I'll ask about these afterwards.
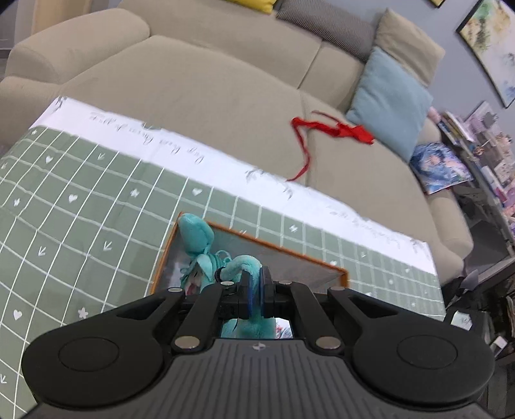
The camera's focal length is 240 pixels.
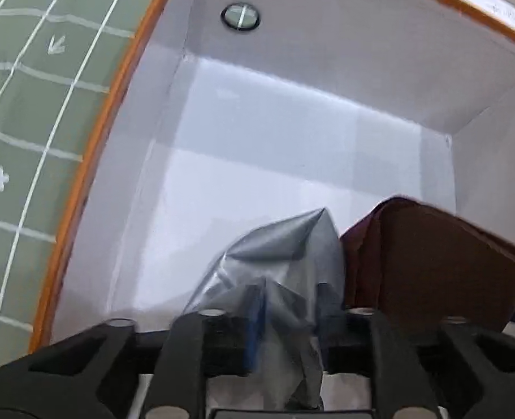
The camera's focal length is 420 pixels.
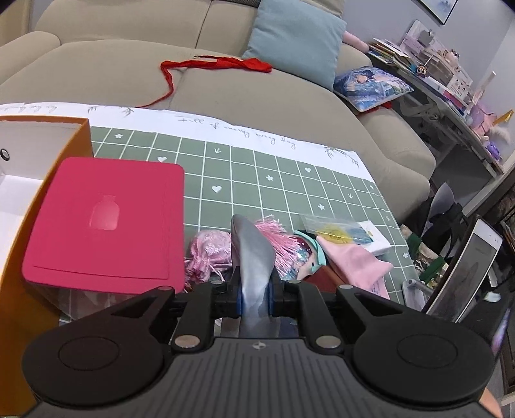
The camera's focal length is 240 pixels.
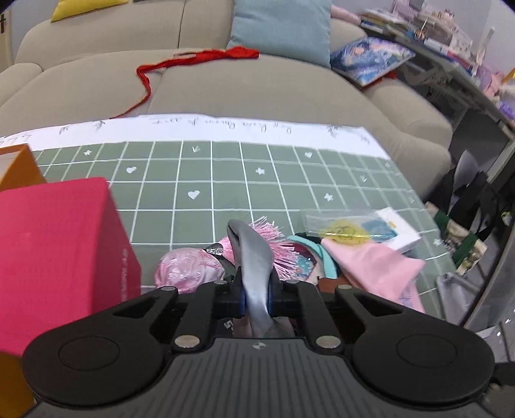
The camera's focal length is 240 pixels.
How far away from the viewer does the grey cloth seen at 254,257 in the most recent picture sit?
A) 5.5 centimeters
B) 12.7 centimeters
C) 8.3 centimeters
B
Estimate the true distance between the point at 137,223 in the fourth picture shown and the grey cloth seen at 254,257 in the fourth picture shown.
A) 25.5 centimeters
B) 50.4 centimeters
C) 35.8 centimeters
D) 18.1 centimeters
D
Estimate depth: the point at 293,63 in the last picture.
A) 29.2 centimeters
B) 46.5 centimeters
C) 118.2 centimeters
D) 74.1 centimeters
D
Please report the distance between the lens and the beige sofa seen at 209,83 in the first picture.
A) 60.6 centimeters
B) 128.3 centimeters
A
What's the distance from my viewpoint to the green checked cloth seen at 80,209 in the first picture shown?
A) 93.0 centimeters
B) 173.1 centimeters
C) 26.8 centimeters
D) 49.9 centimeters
C
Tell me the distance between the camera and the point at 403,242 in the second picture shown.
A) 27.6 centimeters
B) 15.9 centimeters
B
